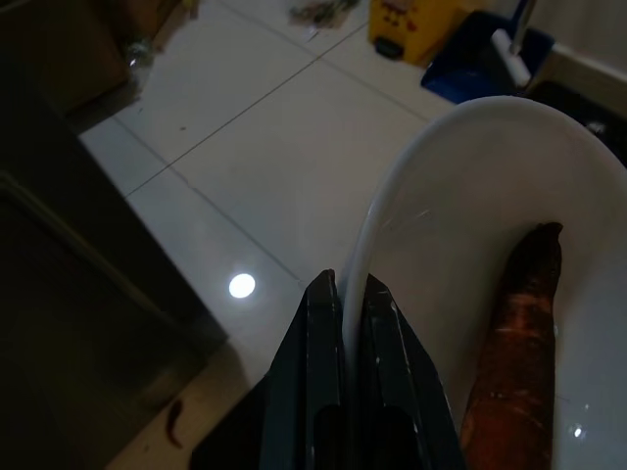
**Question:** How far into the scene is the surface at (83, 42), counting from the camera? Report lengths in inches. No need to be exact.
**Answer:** ~34 in

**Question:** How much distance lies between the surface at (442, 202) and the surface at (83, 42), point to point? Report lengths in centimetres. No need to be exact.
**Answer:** ~102 cm

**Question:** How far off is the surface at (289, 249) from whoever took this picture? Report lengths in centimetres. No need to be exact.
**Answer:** ~84 cm

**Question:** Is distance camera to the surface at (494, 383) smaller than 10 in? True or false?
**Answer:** true

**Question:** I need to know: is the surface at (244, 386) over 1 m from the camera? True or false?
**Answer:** false

